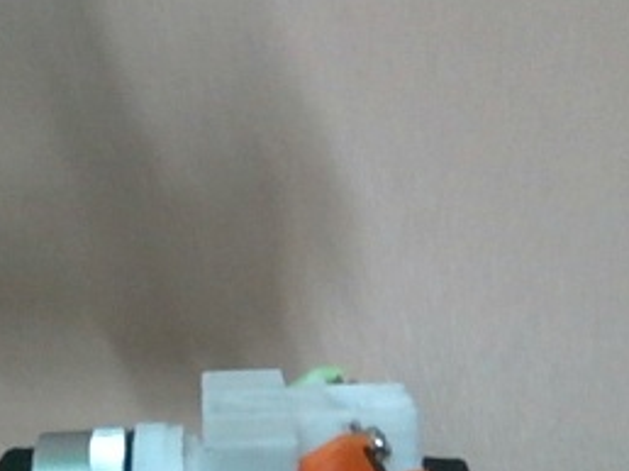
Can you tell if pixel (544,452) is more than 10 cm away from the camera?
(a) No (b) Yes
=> (b) Yes
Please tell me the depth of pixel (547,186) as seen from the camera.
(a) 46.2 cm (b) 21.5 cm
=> (b) 21.5 cm
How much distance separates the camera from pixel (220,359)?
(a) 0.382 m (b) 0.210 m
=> (b) 0.210 m
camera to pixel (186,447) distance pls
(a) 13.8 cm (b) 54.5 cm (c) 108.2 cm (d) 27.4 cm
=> (a) 13.8 cm
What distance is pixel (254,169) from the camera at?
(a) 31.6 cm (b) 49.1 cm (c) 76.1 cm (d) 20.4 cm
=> (d) 20.4 cm
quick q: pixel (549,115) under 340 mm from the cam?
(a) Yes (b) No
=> (a) Yes
